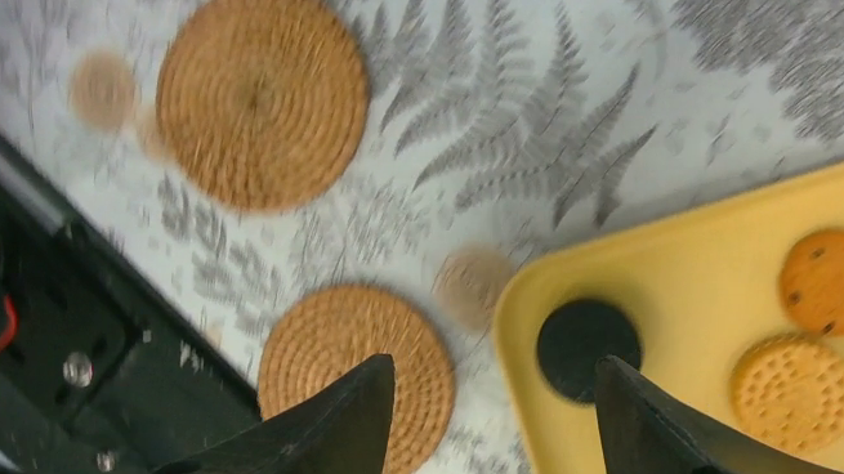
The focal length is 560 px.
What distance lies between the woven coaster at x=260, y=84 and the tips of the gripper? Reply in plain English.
It's 19.8 centimeters.
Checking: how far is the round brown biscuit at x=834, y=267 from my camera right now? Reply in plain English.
22.7 centimeters from the camera.
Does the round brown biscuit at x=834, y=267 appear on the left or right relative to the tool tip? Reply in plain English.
Pretty sure it's right.
